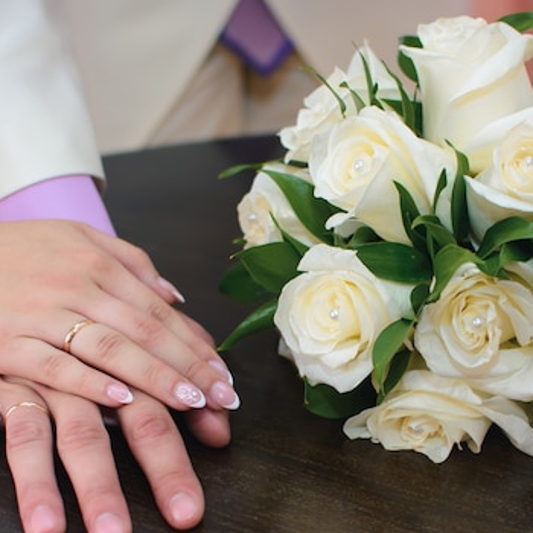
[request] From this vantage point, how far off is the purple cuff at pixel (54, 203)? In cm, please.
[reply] Maybe 104.2 centimetres.
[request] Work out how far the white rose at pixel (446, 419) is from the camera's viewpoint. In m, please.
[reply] About 0.795 metres.
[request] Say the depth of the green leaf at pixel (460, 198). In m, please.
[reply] It's about 0.780 metres away.
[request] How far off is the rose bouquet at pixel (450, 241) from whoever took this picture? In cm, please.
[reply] 77.7 centimetres.
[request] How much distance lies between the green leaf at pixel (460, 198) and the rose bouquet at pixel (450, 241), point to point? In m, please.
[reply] Roughly 0.021 metres in a straight line.
